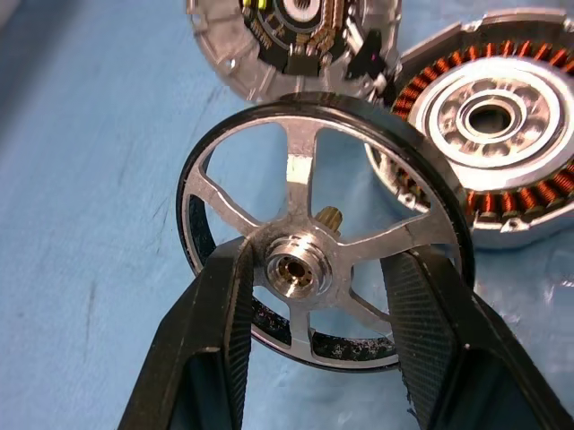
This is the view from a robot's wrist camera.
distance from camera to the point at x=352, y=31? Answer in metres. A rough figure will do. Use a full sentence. Measured from the camera, the point at x=352, y=31 is 0.15m away.
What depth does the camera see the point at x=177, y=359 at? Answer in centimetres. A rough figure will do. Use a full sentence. Relative to the camera, the point at x=177, y=359 sits at a depth of 6cm.
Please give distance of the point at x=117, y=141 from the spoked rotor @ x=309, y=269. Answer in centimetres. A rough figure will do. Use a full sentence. The actual distance between the point at x=117, y=141 and the spoked rotor @ x=309, y=269 is close to 24cm.
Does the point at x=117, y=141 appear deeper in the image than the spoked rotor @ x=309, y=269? yes
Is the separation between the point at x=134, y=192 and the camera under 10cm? no
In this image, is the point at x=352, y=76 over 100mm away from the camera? yes
